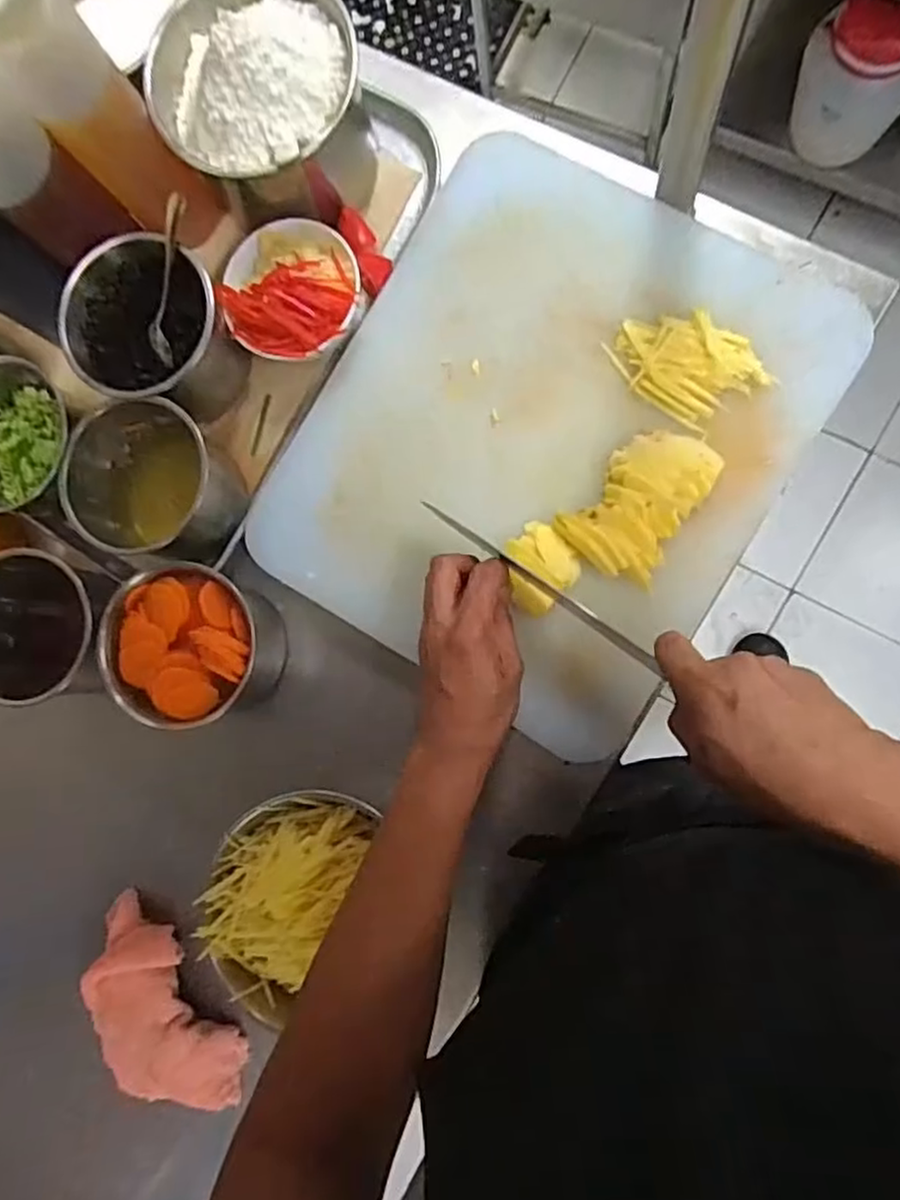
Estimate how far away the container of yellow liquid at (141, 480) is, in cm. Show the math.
Opposite edges: (57, 490), (246, 490)
Actual span: about 15.1 cm
Span in pixels = 246 - 57 = 189 px
Focal length: about 690 px
Distance = focal length * actual span / span in pixels = 690 * 15.1 / 189 = 55.1 cm
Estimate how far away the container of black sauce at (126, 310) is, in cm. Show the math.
Opposite edges: (65, 357), (251, 357)
Actual span: about 14.8 cm
Span in pixels = 251 - 65 = 186 px
Distance = focal length * actual span / span in pixels = 690 * 14.8 / 186 = 54.9 cm
